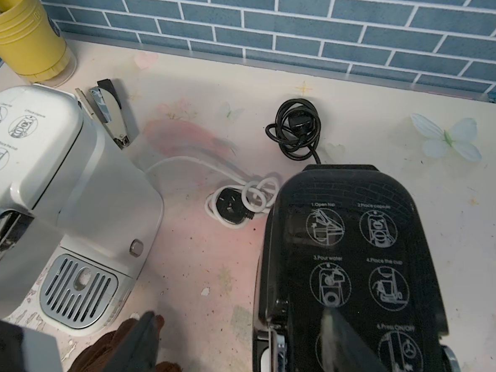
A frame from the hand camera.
The picture puts the white coffee machine located at column 28, row 182 at a depth of 22.0cm.
Only counting the approach direction, the black coffee machine located at column 347, row 271 is forward of the fingertip plane by 5.9cm.
Seen from the wrist camera, the white coffee machine located at column 28, row 182 is offset from the fingertips by 16.0cm left.
Aligning the TCP with the black coffee machine located at column 347, row 271 requires a shift to the right.
